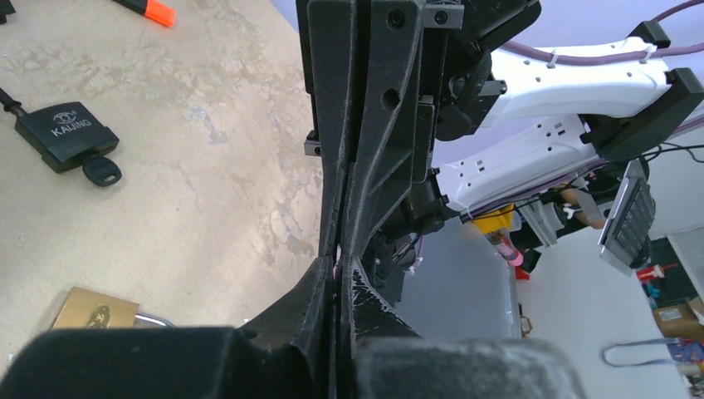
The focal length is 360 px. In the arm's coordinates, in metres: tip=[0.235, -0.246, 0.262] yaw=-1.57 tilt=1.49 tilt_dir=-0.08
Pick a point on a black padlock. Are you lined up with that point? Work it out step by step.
Black padlock: at (65, 133)
Going straight down, the gripper lands at: (129, 359)
Error right in the image ≈ -0.116 m
Error up in the image ≈ 0.157 m
Image right, in the arm's axes = (cos(yaw), sin(yaw)) = (cos(-1.57), sin(-1.57)) = (0.001, -1.000)
Image up, in the arm's axes = (-sin(yaw), cos(yaw)) = (1.000, 0.001)
Move = error right × image right + error up × image up = -0.116 × (0.001, -1.000) + 0.157 × (1.000, 0.001) = (0.157, 0.116) m
Goal = tip + move = (0.235, -0.246) + (0.157, 0.116) = (0.392, -0.130) m
Distance to move = √(0.157² + 0.116²) = 0.195 m
Lined up (within 0.02 m)? 0.195 ≥ 0.02, so no
